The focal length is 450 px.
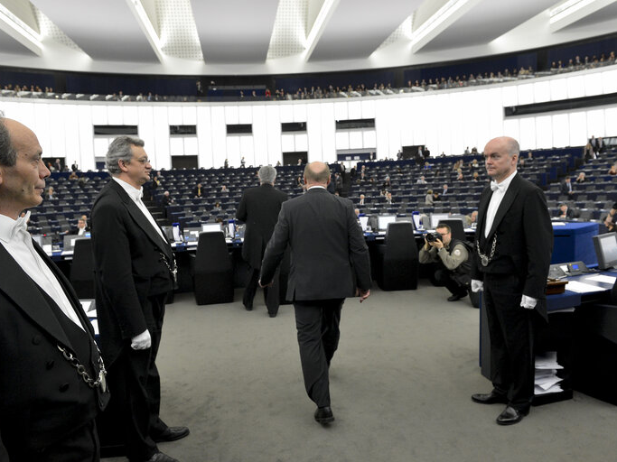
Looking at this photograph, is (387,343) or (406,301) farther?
(406,301)

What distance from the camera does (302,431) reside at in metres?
2.71

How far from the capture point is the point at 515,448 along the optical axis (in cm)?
244

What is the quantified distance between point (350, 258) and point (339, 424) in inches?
41.0

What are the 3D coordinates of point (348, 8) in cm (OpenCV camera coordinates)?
(155, -869, 1748)

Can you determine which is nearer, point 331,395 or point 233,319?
point 331,395

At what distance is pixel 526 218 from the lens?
8.73ft

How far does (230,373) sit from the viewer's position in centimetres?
368

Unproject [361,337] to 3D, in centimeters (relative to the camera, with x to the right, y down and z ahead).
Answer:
(53, 106, 443)

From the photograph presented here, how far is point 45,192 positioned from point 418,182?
13195 millimetres

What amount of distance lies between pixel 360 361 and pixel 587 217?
7251 mm

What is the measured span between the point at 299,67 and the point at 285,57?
104 cm

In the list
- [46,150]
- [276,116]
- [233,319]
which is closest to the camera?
[233,319]

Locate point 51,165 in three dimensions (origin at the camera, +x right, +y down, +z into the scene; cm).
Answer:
(-1291, -330, 2244)

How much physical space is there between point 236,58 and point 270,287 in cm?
2256

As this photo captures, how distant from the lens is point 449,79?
26.1m

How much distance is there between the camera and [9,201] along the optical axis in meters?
1.12

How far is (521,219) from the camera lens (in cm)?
269

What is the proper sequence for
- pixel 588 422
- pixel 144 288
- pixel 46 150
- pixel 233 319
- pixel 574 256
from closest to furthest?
pixel 144 288 < pixel 588 422 < pixel 574 256 < pixel 233 319 < pixel 46 150

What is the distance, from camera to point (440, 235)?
561 centimetres

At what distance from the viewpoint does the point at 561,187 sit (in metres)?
13.4

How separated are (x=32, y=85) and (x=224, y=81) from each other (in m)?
10.2

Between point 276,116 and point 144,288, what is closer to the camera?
point 144,288
